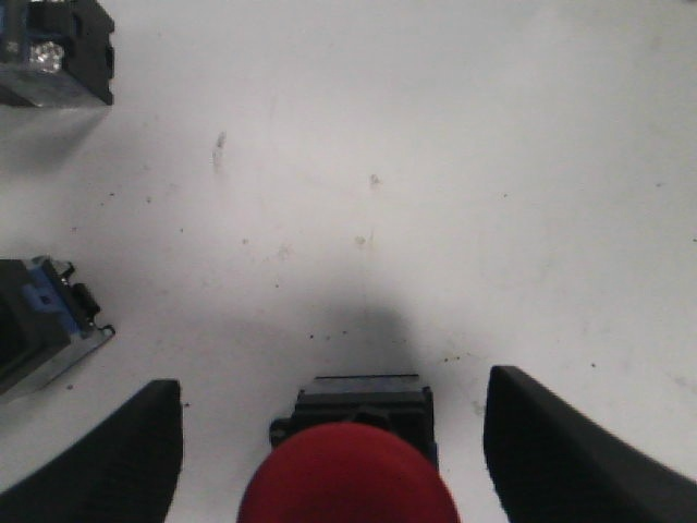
[request] Measure the straight-line distance from pixel (209, 38) to pixel (362, 376). Give it in cm. Answer in a sentence.
[reply] The straight-line distance between pixel (209, 38) and pixel (362, 376) is 11.9 centimetres.
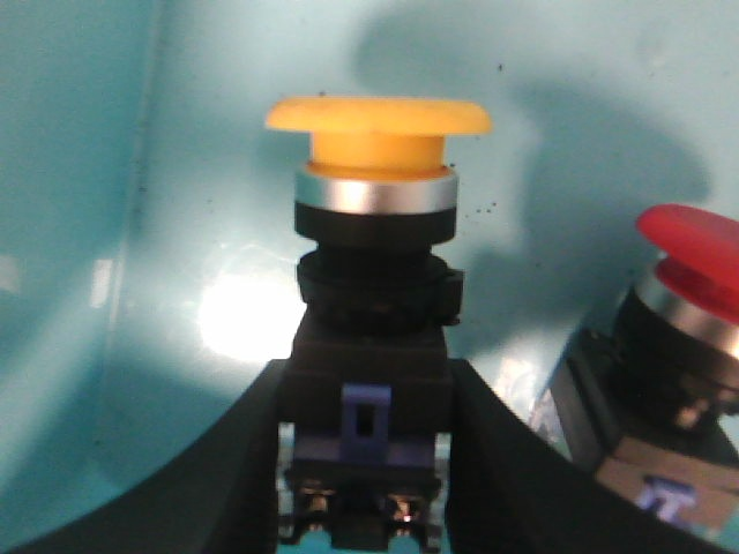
[request] Measure the straight-line distance from pixel (193, 336) to pixel (486, 446). Give it in cm. Answer in a sentence.
[reply] The straight-line distance between pixel (193, 336) and pixel (486, 446) is 10.0 centimetres.
